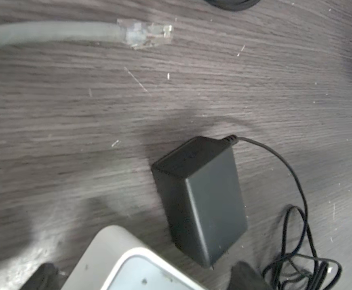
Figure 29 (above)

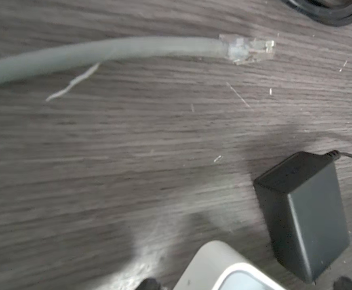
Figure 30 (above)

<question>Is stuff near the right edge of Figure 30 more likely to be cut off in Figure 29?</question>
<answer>no</answer>
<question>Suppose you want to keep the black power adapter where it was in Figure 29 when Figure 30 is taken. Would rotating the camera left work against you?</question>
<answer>yes</answer>
